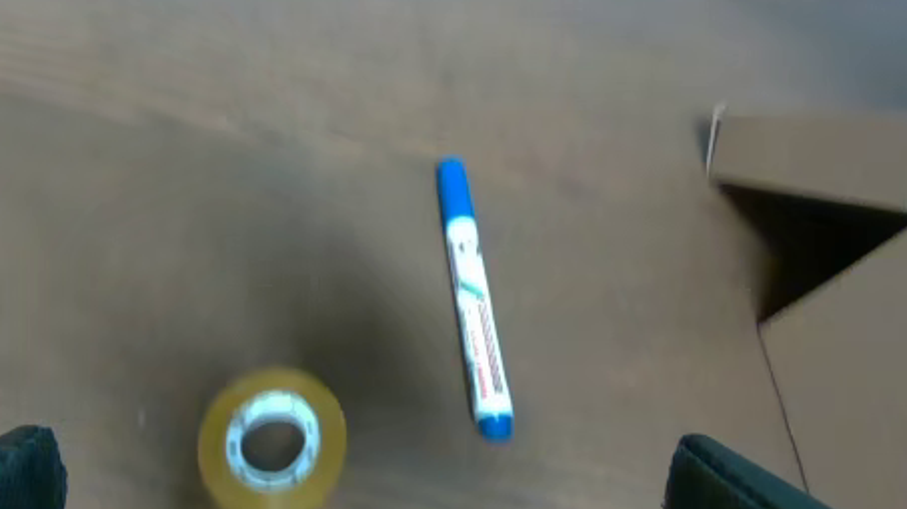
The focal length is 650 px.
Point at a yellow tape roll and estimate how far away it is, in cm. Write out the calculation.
Location: (267, 497)
Edge pixels: (199, 448), (345, 448)
Size in the image = 345 - 199 = 146 px
Real size ~ 5.4 cm
Distance = focal length * real size / size in the image = 650 * 5.4 / 146 = 24.0 cm
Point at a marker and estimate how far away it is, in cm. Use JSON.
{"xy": [489, 391], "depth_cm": 26.9}
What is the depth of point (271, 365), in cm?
27.7
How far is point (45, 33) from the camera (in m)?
0.362
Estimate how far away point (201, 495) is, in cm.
24.5
